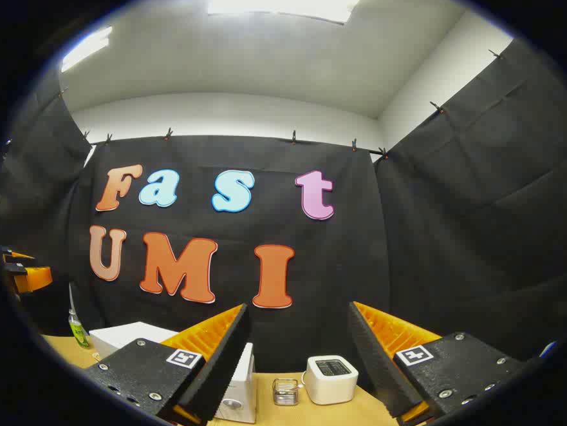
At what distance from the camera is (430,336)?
73 millimetres

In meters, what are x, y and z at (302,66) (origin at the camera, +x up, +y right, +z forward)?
(1.823, 0.169, 1.720)

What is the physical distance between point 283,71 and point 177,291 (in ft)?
8.042

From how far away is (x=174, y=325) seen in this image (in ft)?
2.020

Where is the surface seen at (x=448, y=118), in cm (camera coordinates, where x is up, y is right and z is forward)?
(53.4, 80.1, 66.7)

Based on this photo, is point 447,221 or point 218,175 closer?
point 447,221

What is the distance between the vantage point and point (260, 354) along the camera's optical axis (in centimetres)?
61.7

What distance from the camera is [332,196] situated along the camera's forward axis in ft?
3.099

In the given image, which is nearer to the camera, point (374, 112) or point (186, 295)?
point (186, 295)

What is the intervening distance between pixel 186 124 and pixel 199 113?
0.222 metres

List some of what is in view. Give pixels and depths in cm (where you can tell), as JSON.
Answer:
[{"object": "dark top panel", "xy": [331, 367], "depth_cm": 44.6}, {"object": "white microwave oven", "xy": [236, 389]}, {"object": "green-labelled bottle", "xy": [77, 329]}, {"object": "wooden desk", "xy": [327, 421]}, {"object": "small wire basket", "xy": [285, 391]}]

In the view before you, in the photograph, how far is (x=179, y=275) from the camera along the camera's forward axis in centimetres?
70.4

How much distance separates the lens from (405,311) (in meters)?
0.648

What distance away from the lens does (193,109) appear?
189.1 centimetres

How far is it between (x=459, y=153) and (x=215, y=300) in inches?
47.46

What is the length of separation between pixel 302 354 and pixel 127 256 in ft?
2.838

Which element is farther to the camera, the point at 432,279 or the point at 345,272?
the point at 345,272

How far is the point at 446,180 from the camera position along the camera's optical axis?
663mm
